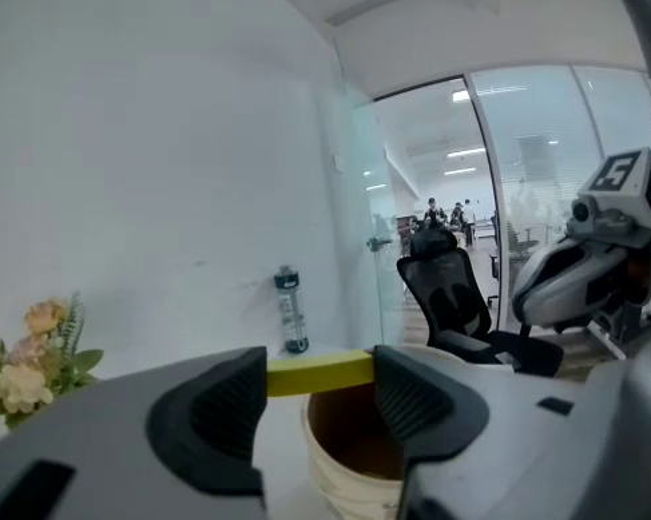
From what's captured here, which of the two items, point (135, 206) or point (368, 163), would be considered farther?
point (368, 163)

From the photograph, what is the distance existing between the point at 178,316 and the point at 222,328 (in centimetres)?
10.9

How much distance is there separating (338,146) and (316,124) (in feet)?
0.72

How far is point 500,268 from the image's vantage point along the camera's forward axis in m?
1.40

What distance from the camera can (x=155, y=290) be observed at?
30.3 cm

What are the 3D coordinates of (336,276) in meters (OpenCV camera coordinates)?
(0.047, 0.071, 0.888)

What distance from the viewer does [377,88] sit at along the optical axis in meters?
1.52

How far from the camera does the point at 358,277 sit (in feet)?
3.62

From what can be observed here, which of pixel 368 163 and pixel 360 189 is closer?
pixel 360 189

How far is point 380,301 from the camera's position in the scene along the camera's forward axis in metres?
1.37

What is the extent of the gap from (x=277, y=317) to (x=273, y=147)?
536 millimetres

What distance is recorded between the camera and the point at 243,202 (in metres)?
0.49

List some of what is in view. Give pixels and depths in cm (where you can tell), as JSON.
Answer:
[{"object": "yellow block", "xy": [320, 373], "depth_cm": 9.8}, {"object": "container", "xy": [350, 499]}]

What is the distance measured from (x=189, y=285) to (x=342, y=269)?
687mm

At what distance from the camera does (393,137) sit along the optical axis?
9.473 ft

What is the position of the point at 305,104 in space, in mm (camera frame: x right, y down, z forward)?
(-85, -688, 751)

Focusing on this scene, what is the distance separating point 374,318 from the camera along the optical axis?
131.6 cm

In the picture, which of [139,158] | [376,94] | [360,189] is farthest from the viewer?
[376,94]
